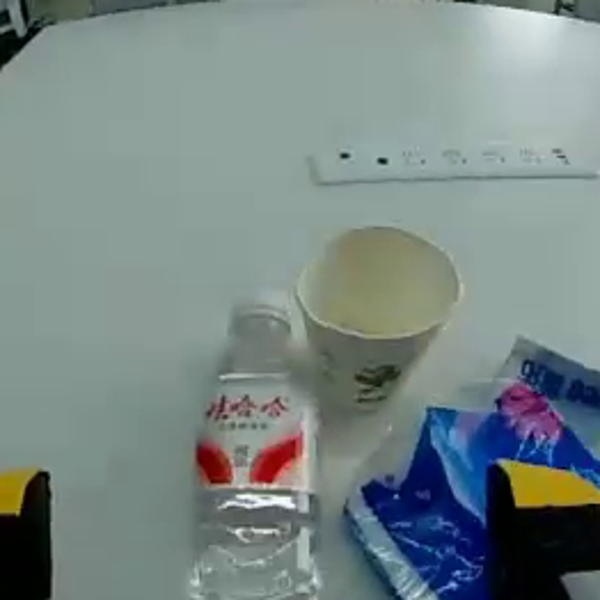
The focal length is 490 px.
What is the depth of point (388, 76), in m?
0.541
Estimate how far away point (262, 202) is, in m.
0.374
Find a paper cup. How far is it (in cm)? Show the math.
Position in the image: (379, 294)
Opposite edges: (307, 267), (421, 351)
Apparent span = √((421 - 307)² + (351 - 267)²) = 142 px
Actual span ≈ 6.4 cm
Depth = focal length × actual span / apparent span = 490 × 6.4 / 142 = 22.1 cm
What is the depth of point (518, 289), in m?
0.302
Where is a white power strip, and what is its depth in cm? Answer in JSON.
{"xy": [362, 161], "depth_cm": 41.0}
